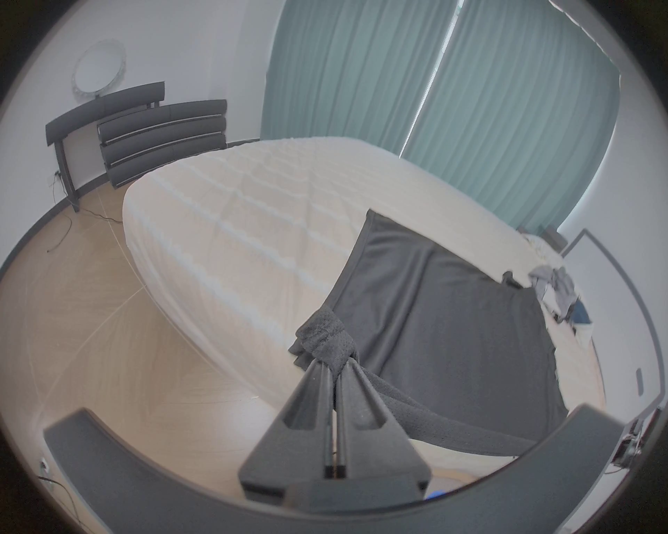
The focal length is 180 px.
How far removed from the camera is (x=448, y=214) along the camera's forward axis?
0.565 metres

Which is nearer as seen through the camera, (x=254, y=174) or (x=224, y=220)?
(x=224, y=220)

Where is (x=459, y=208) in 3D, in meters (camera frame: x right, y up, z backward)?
(0.568, 0.264, -0.690)

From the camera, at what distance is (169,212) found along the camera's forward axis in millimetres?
225

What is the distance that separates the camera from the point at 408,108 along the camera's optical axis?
111.4 cm

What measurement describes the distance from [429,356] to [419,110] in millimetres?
1754

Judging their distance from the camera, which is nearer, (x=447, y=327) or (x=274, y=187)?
(x=447, y=327)

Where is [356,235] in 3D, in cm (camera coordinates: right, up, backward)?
(4.0, 5.4, -30.7)

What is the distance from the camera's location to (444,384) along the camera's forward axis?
0.531 feet

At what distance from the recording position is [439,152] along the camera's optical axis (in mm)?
1224

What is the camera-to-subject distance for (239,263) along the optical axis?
0.206 metres

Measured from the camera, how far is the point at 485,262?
0.406 metres

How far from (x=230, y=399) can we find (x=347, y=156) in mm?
959

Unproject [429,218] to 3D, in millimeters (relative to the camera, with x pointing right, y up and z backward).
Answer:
(275, 141, -470)

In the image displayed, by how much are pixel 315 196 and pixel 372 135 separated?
150.6cm

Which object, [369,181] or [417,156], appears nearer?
[369,181]

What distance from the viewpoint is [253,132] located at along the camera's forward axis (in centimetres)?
176.8

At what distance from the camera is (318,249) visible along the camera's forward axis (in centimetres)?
25.8

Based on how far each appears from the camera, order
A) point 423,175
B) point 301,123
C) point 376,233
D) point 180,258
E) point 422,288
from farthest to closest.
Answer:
1. point 301,123
2. point 423,175
3. point 376,233
4. point 422,288
5. point 180,258

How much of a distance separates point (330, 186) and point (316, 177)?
0.053 metres

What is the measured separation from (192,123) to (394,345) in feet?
6.853

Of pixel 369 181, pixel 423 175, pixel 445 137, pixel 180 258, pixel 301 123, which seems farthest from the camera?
pixel 301 123

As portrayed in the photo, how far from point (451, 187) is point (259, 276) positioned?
1366 mm
